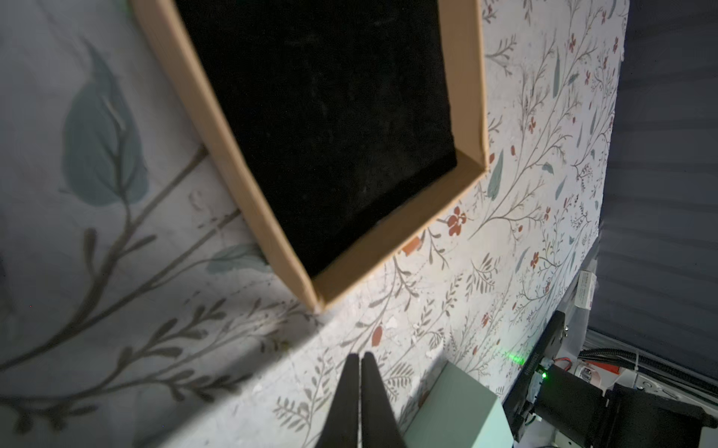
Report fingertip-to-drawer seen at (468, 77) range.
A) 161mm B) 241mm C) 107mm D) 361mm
C

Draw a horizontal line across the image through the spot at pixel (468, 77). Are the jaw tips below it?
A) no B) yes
B

